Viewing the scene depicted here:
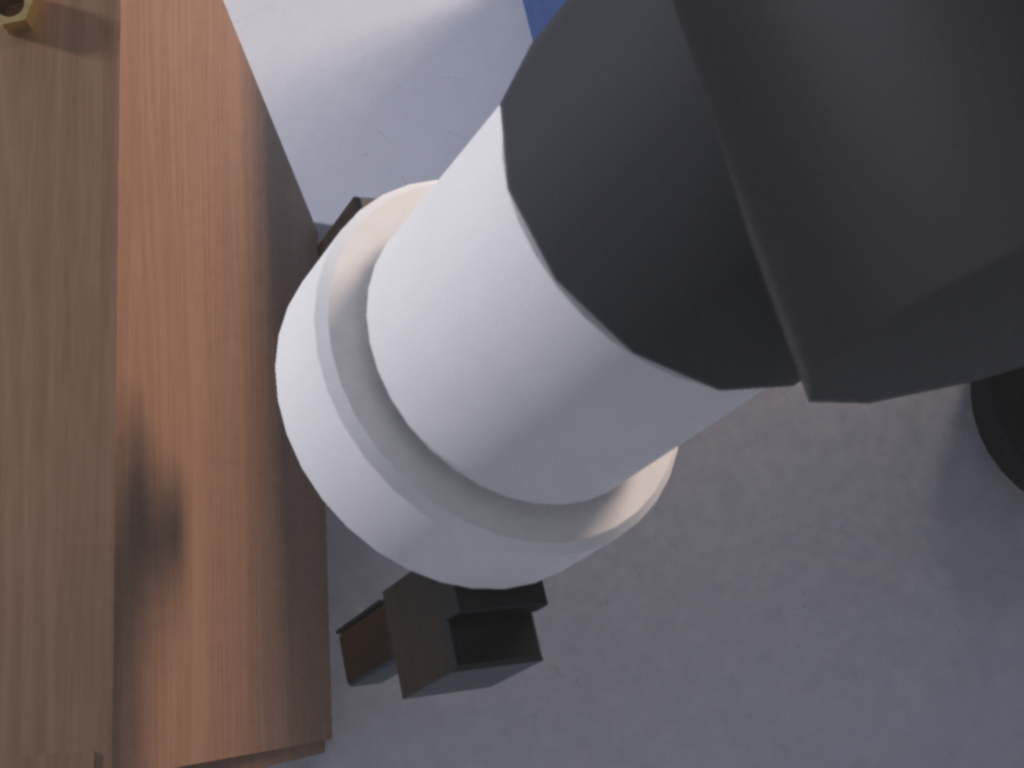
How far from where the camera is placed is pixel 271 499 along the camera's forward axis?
1.546 feet

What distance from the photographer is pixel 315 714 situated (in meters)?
0.545

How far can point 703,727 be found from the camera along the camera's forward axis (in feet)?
1.943

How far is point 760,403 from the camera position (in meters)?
0.630

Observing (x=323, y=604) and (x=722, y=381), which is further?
(x=323, y=604)

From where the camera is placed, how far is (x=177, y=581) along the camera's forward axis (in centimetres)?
32.8

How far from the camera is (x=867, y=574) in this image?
1.999 ft

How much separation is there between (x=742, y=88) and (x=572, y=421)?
8.0 centimetres

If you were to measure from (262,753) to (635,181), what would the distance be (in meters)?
0.330

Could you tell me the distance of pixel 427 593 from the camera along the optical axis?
0.261 metres

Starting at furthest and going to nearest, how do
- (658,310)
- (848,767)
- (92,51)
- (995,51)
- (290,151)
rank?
(290,151) > (848,767) > (92,51) > (658,310) > (995,51)

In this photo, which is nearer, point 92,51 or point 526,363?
point 526,363

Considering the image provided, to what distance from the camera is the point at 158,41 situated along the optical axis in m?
0.343

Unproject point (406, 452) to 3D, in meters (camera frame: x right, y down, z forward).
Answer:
(-0.019, 0.012, 0.231)

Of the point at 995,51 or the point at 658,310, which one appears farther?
the point at 658,310

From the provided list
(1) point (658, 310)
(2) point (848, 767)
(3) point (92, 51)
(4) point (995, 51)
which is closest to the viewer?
(4) point (995, 51)

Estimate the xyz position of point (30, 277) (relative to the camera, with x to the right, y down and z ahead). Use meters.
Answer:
(-0.109, -0.024, 0.291)

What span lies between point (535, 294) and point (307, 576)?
376mm

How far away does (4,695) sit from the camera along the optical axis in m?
0.269

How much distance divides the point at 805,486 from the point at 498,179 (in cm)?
45.4

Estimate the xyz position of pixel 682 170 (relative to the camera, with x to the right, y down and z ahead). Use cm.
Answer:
(2.2, -2.7, 16.4)

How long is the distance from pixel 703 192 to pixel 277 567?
0.343m

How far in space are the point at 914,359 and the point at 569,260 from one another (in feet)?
0.171
